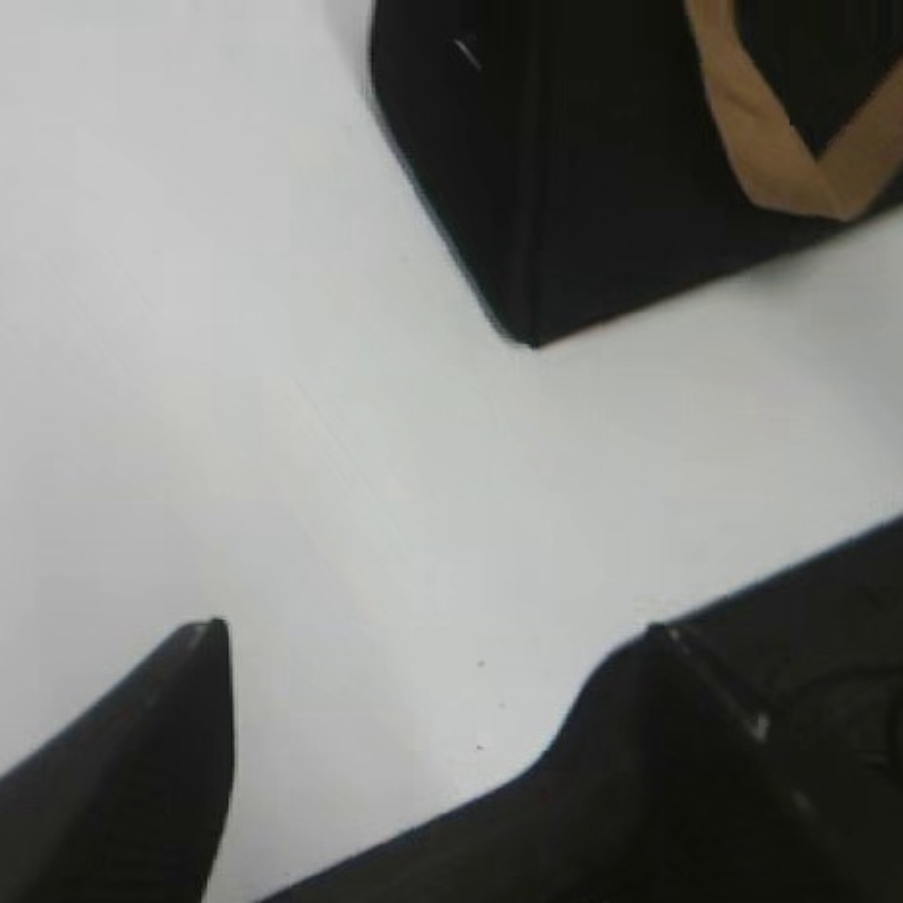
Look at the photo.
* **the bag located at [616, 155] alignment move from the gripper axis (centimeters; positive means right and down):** [6.1, -4.6]
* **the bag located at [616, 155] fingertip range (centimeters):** 23.1
